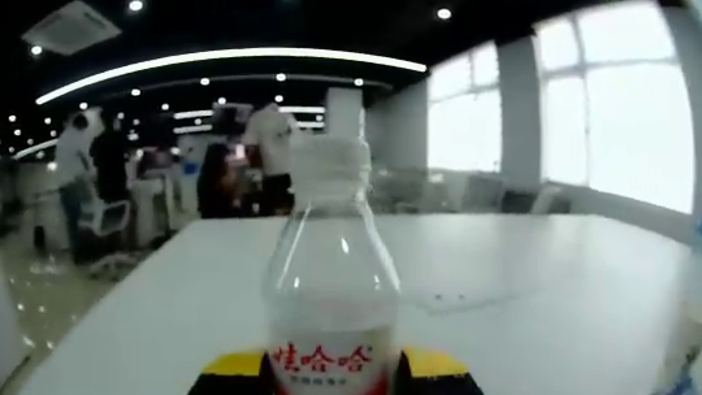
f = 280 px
the depth at the white cap?
approximately 9.0 centimetres
Longest side of the white cap — how long?
approximately 2.7 centimetres
How wide is the white cap, for grasping purposes?
approximately 1.9 centimetres
